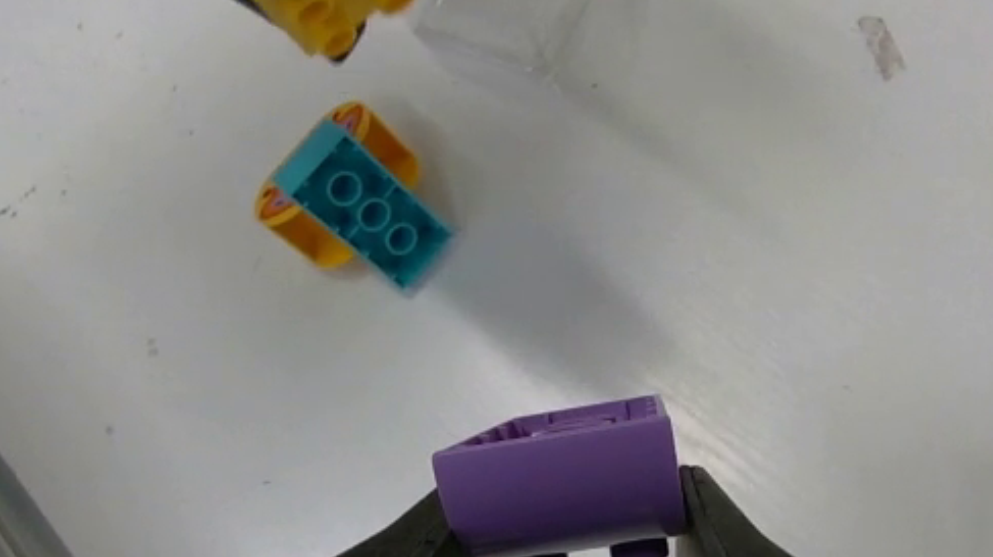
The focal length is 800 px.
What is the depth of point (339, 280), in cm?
34.4
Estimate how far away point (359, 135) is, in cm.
30.9
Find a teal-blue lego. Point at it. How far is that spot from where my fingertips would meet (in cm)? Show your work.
Where the fingertips would meet: pixel (583, 483), depth ≈ 14.9 cm
Teal-blue lego: pixel (333, 176), depth ≈ 28.9 cm
Forward = object depth - fingertip depth = 28.9 - 14.9 = 14.0 cm
Right of the fingertips ≈ -9.6 cm
Down from the fingertips ≈ -9.3 cm
Distance = √(forward² + right² + down²) = √(14.0² + (-9.6)² + (-9.3)²) = 19.4 cm
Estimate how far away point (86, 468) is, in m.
0.346
